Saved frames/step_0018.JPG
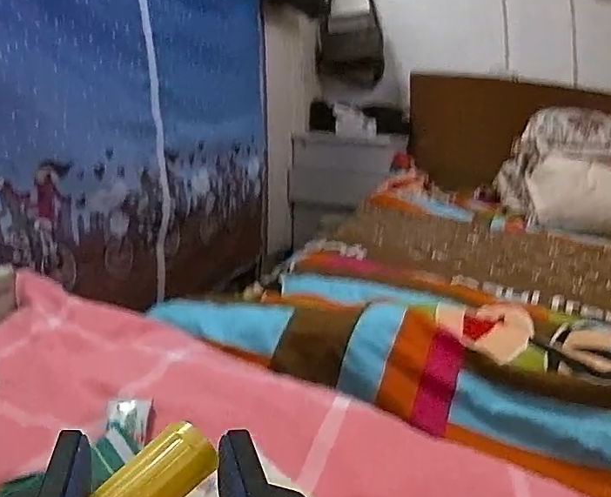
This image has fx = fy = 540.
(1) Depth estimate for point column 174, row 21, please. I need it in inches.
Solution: 50.1
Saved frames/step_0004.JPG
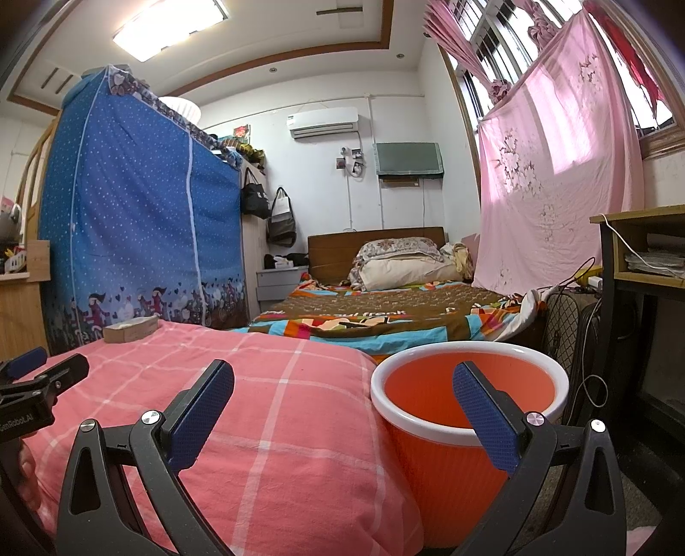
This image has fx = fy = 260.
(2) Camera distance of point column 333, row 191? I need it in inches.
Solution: 107.7
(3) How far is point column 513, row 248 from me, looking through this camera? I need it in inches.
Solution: 51.7
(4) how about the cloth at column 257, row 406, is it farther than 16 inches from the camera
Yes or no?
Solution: No
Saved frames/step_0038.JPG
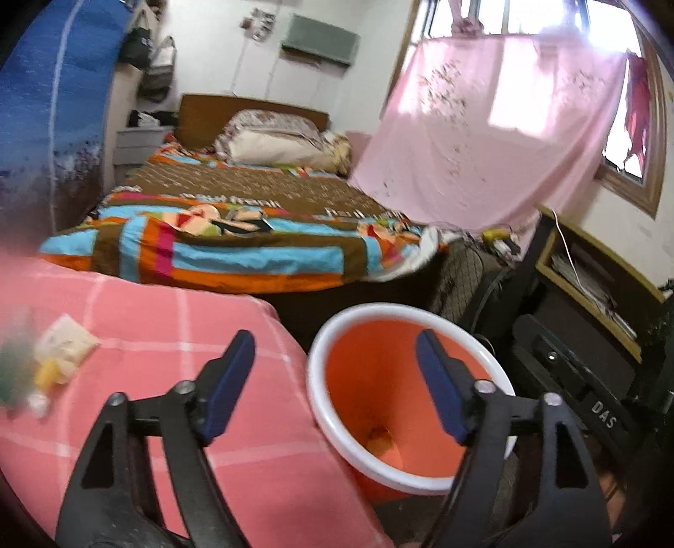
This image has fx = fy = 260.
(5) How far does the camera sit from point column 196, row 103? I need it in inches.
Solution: 66.5
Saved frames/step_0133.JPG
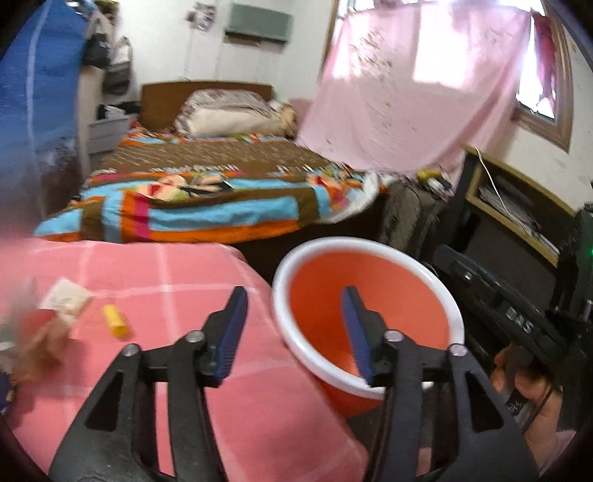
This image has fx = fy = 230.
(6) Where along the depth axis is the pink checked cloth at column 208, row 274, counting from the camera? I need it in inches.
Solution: 9.7
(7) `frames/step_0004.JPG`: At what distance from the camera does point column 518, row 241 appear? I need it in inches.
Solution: 49.7
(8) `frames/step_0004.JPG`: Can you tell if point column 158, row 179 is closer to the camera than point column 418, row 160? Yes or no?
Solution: Yes
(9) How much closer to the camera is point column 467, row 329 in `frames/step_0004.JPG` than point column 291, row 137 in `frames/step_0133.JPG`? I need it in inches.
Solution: 50.6
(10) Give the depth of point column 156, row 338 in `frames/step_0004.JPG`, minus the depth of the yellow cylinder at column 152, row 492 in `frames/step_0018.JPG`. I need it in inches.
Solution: 13.1
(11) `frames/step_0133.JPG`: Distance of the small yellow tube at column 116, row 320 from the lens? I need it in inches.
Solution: 5.4
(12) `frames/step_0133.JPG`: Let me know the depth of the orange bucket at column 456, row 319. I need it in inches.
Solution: 9.8
